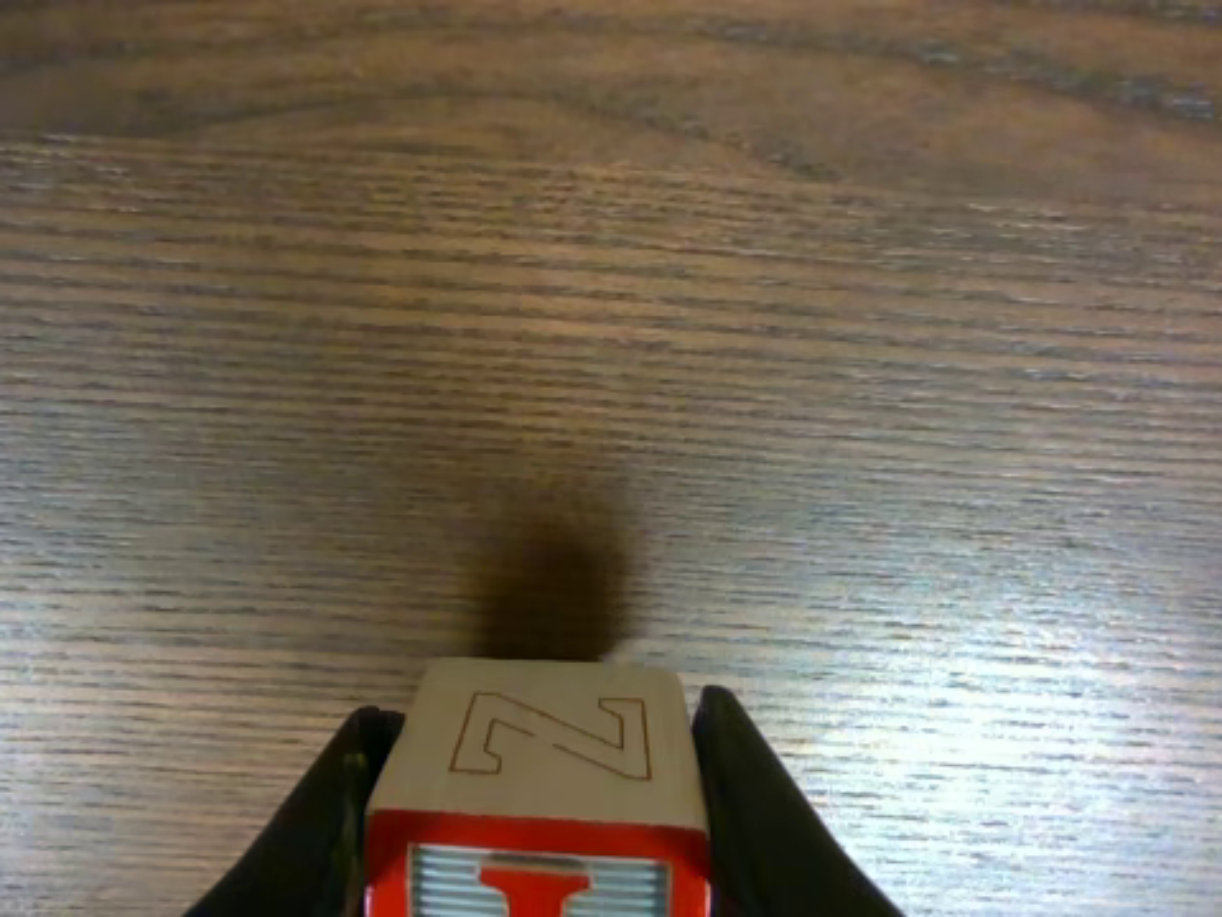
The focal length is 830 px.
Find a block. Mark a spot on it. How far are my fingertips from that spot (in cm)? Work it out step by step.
Where the fingertips would meet: at (516, 752), depth ≈ 9.5 cm
Block: at (535, 803), depth ≈ 7.5 cm
Forward = object depth − fingertip depth = 7.5 − 9.5 = -2.0 cm
Right of the fingertips ≈ 0.2 cm
Down from the fingertips ≈ -0.3 cm
Straight-line distance = √(forward² + right² + down²) = √((-2.0)² + 0.2² + (-0.3)²) = 2.0 cm
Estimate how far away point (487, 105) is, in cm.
9.1
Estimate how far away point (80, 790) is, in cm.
11.6
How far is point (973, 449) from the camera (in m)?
0.103
